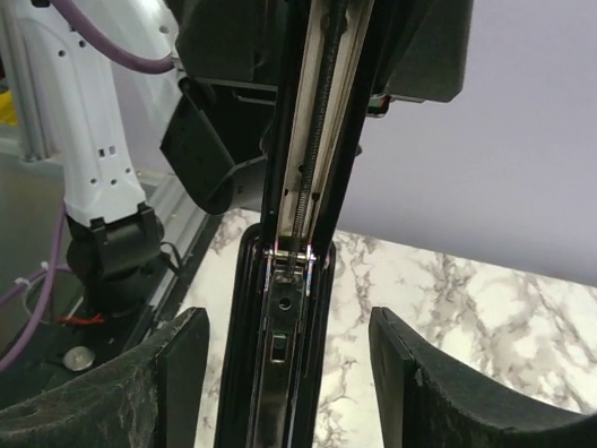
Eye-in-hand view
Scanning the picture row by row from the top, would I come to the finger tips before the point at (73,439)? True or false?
True
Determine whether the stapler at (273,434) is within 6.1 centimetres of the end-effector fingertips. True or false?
True
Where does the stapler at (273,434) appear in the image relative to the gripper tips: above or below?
Below
